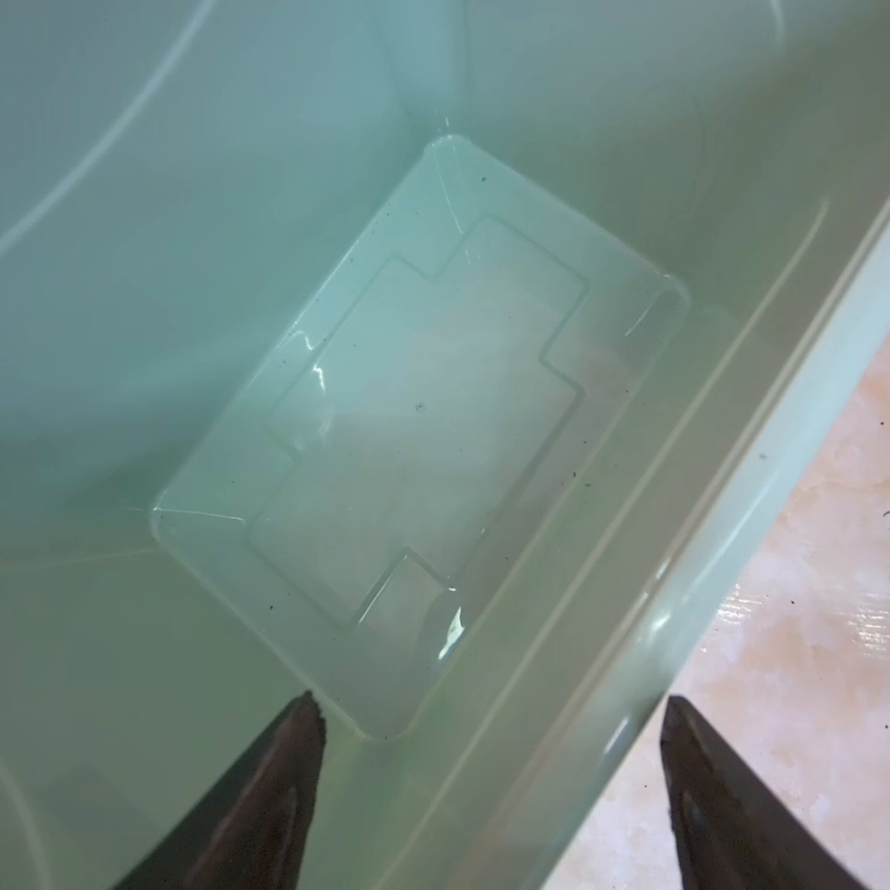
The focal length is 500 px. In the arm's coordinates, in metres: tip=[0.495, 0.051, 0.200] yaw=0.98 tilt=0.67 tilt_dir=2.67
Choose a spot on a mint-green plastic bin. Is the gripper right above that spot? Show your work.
Mint-green plastic bin: pixel (335, 341)
Spot straight below the gripper: (517, 605)
Offset right in the image ≈ -0.112 m
Offset up in the image ≈ 0.149 m
Image right, in the arm's axes = (cos(yaw), sin(yaw)) = (cos(0.98), sin(0.98)) = (0.557, 0.830)
Image up, in the arm's axes = (-sin(yaw), cos(yaw)) = (-0.830, 0.557)
Move = offset right · image right + offset up · image up = -0.112 · (0.557, 0.830) + 0.149 · (-0.830, 0.557) = (-0.186, -0.010) m
New position = tip + move = (0.495, 0.051) + (-0.186, -0.010) = (0.309, 0.041) m
Distance to move = √((-0.186)² + (-0.010)²) = 0.186 m
Lined up (within 0.02 m)? 0.186 ≥ 0.02, so no
